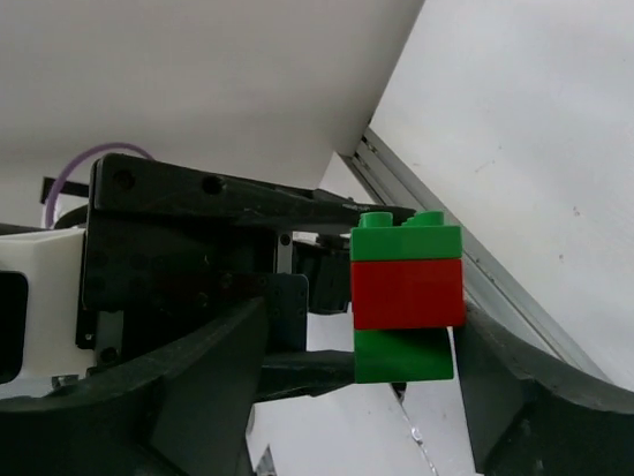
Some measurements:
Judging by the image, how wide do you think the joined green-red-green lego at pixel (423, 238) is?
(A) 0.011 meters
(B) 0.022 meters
(A)
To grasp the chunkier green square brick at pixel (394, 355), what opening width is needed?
0.014 meters
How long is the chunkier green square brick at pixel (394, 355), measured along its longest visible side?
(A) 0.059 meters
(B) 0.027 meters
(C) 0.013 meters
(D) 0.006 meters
(B)
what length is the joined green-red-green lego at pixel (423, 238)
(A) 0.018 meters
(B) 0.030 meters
(B)
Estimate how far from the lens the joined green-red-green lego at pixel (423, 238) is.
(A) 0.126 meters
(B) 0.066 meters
(A)
